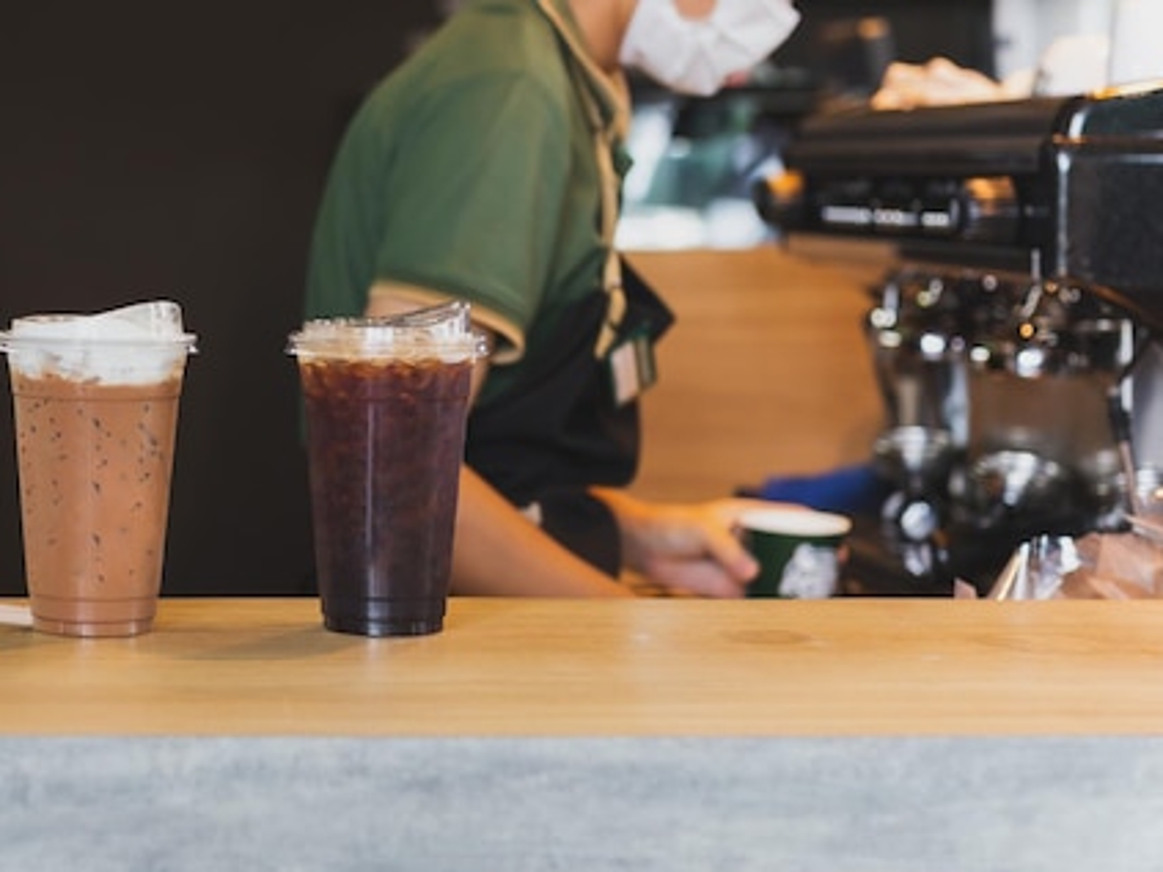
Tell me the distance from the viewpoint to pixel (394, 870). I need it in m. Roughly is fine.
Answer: It's roughly 1.67 m from the lens.
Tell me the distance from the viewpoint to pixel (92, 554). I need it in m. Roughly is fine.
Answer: It's roughly 1.85 m from the lens.
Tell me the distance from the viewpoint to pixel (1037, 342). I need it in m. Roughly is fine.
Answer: It's roughly 2.76 m from the lens.
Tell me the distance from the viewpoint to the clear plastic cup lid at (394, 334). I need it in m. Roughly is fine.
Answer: It's roughly 1.85 m from the lens.
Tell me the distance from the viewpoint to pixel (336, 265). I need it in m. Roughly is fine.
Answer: It's roughly 2.67 m from the lens.
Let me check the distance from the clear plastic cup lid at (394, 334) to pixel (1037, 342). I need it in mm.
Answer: roughly 1040 mm
